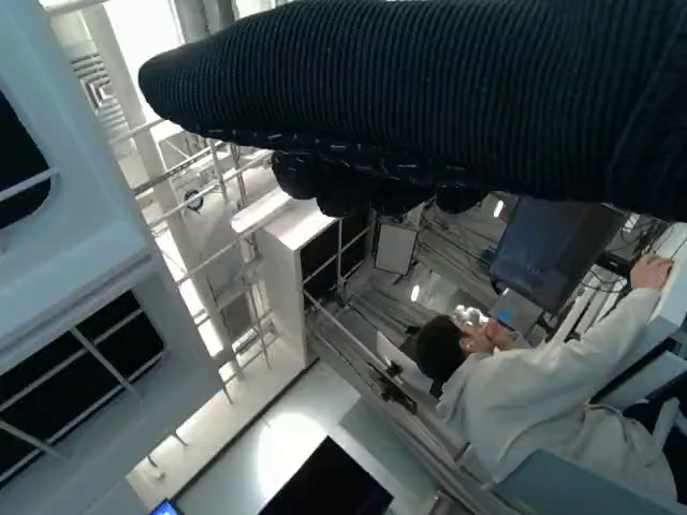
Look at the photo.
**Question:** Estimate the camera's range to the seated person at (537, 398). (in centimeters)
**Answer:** That's 97.6 cm.

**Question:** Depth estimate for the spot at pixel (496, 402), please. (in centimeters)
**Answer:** Looks like 100.9 cm.

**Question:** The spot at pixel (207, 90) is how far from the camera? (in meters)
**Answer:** 0.085 m.

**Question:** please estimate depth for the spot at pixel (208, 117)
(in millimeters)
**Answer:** Maybe 88 mm.

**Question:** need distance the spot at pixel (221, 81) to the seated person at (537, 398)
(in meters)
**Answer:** Estimated: 1.069 m.

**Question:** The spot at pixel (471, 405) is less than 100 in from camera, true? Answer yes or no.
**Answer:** Yes

